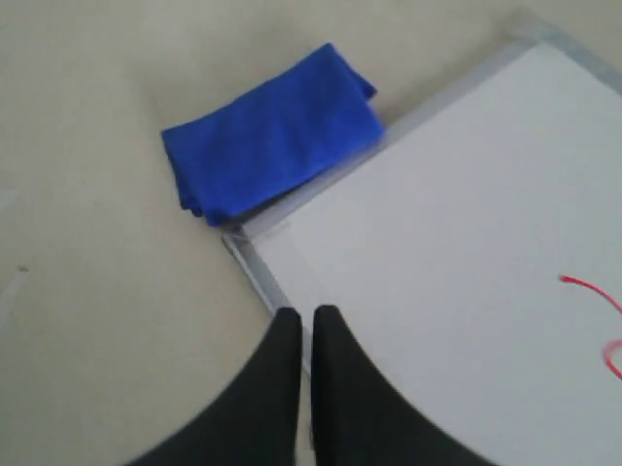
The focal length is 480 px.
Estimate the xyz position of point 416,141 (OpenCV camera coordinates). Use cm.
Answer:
(7.8, -5.3, 34.9)

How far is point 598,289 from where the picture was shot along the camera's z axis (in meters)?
0.29

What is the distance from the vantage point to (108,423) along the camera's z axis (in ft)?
0.97

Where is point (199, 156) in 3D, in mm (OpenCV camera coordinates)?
(-76, -39, 332)

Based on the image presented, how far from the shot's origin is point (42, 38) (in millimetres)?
463

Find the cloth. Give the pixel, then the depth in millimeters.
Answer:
[273, 132], 333 millimeters

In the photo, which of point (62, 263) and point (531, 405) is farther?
point (62, 263)

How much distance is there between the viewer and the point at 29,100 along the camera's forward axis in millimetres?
429

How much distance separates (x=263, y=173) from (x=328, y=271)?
0.08 meters

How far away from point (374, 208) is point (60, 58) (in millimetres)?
328

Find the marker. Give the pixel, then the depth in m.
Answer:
(614, 303), 0.283 m

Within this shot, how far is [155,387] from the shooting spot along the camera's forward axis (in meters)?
0.30

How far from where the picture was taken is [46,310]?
33.6 cm

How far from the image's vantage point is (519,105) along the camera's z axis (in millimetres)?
354

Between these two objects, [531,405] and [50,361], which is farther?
[50,361]

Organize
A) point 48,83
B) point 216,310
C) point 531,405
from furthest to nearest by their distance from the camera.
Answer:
point 48,83 → point 216,310 → point 531,405

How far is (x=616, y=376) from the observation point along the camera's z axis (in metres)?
0.27

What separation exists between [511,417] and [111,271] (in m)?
0.27

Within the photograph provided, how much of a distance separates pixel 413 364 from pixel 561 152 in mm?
178
